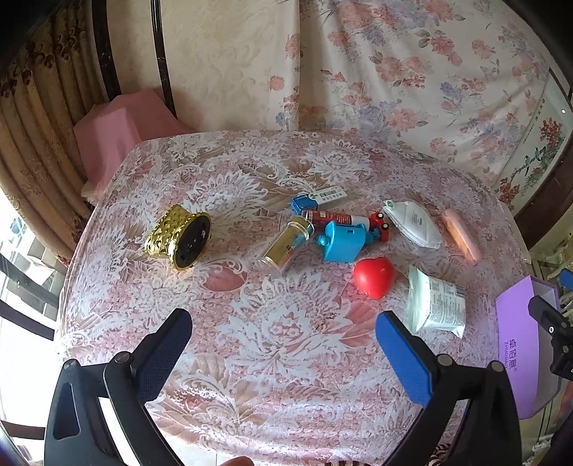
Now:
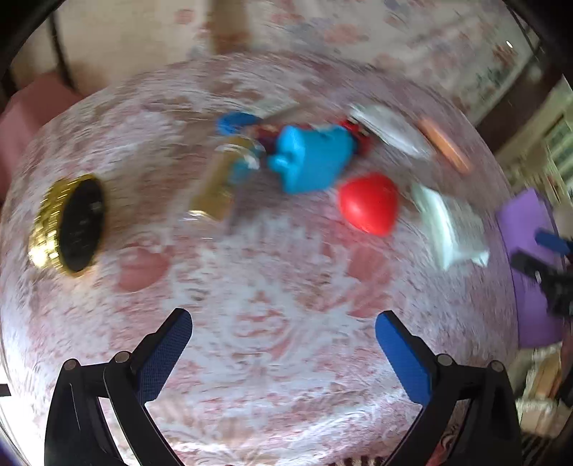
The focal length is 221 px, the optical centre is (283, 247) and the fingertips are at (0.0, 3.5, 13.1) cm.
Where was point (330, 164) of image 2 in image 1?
[351, 248]
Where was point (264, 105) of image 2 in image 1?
[322, 193]
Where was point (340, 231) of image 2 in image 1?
[350, 290]
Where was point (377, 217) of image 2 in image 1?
[375, 287]
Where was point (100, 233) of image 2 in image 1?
[201, 250]
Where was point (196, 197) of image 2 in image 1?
[268, 249]
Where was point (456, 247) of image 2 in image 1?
[430, 317]
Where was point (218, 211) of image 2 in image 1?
[280, 262]
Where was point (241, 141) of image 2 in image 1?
[301, 221]
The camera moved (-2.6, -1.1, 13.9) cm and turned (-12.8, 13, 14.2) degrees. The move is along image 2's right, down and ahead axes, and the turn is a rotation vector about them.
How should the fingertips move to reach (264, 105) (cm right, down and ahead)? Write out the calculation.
Same point in image 1: (322, 193)
Lens distortion: too large to triangulate
Depth by eye ~ 25.0 cm
Right of the camera ~ -2.5 cm
Down from the camera ~ -18.9 cm
From the fingertips = (right, down, depth) - fingertips = (-2.5, -18.9, 25.0) - (0.0, 3.5, 13.1) = (-2.5, -22.4, 11.9) cm
If I closed now, would that point be between the fingertips? no
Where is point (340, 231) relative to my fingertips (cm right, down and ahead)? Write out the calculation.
Same point in image 1: (350, 290)
Lens distortion: too large to triangulate
Depth by eye ~ 22.3 cm
Right of the camera ~ 6.0 cm
Down from the camera ~ -1.7 cm
From the fingertips = (right, down, depth) - fingertips = (6.0, -1.7, 22.3) - (0.0, 3.5, 13.1) = (6.0, -5.2, 9.2) cm
If I closed now, would that point be between the fingertips? no
